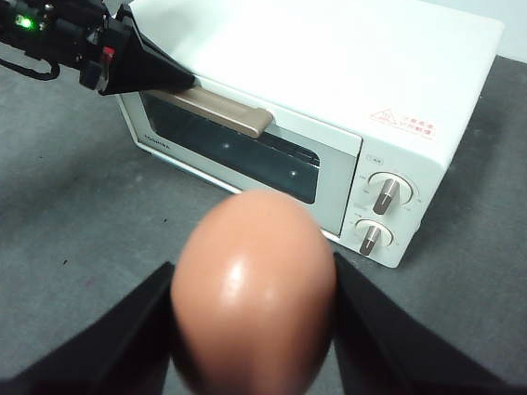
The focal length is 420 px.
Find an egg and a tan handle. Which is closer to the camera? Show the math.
Egg: at (254, 285), depth ≈ 8.9 cm
Tan handle: at (206, 104), depth ≈ 38.1 cm
Depths: 8.9 < 38.1
Closer to the camera: egg
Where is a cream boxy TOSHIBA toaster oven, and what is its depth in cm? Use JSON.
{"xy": [334, 97], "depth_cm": 35.5}
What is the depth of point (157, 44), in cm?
41.4
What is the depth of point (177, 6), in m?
0.455
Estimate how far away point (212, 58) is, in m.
0.397
